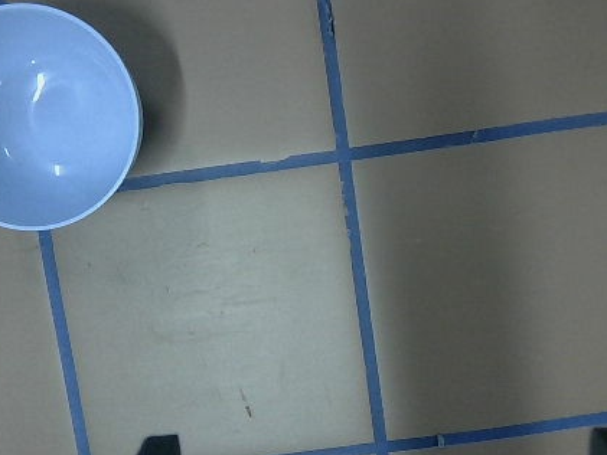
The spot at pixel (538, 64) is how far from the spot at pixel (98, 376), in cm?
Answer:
approx. 41.7 cm
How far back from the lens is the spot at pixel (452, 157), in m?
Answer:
approx. 0.502 m
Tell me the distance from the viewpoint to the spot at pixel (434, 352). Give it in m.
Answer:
approx. 0.539 m
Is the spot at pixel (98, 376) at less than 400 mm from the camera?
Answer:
no
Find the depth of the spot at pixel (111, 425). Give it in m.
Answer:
approx. 0.560 m
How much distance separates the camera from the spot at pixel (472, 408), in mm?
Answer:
approx. 549 mm
